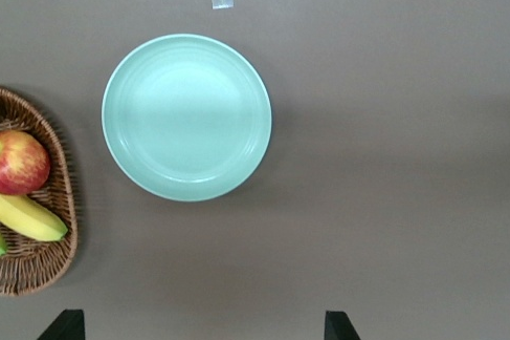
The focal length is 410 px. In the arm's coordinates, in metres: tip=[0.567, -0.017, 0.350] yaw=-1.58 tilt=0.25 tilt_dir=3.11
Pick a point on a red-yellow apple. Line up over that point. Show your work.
Red-yellow apple: at (10, 163)
Going straight down, the gripper lands at: (223, 123)
Gap right in the image ≈ -0.228 m
Gap up in the image ≈ -0.022 m
Image right, in the arm's axes = (cos(yaw), sin(yaw)) = (cos(-1.58), sin(-1.58)) = (-0.009, -1.000)
Image up, in the arm's axes = (-sin(yaw), cos(yaw)) = (1.000, -0.009)
Move = gap right × image right + gap up × image up = -0.228 × (-0.009, -1.000) + (-0.022) × (1.000, -0.009) = (-0.020, 0.228) m
Target = tip + move = (0.567, -0.017) + (-0.020, 0.228) = (0.547, 0.211) m
Distance to move = √((-0.020)² + 0.228²) = 0.229 m
Lined up already (within 0.02 m)? 0.229 ≥ 0.02, so no
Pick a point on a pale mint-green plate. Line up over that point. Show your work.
Pale mint-green plate: at (186, 117)
Going straight down, the gripper lands at: (223, 123)
Gap right in the image ≈ -0.043 m
Gap up in the image ≈ 0.009 m
Image right, in the arm's axes = (cos(yaw), sin(yaw)) = (cos(-1.58), sin(-1.58)) = (-0.009, -1.000)
Image up, in the arm's axes = (-sin(yaw), cos(yaw)) = (1.000, -0.009)
Move = gap right × image right + gap up × image up = -0.043 × (-0.009, -1.000) + 0.009 × (1.000, -0.009) = (0.009, 0.043) m
Target = tip + move = (0.567, -0.017) + (0.009, 0.043) = (0.576, 0.026) m
Distance to move = √(0.009² + 0.043²) = 0.044 m
Lined up already (within 0.02 m)? 0.044 ≥ 0.02, so no
